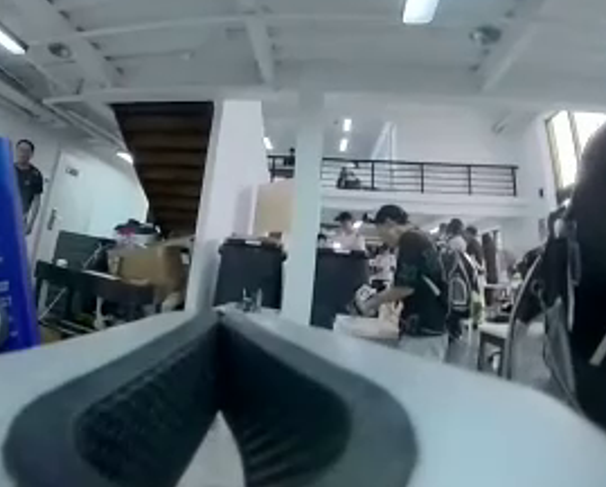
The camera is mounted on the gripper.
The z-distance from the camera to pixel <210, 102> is 3.1m.
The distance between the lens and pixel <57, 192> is 3.6m.
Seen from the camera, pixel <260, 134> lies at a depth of 4.2m.
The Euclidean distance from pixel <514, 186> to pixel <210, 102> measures 5.2m.
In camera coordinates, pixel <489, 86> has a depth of 2.3m.
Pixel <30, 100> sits 2.6m from the camera.
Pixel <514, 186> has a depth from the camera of 5.5m.
